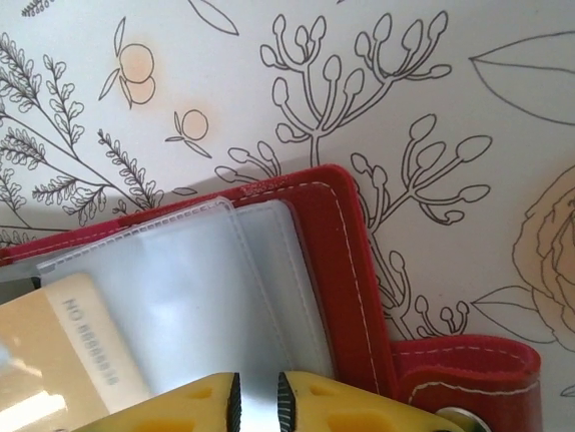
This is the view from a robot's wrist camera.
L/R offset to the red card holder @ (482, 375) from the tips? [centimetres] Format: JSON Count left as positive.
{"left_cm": -4.2}
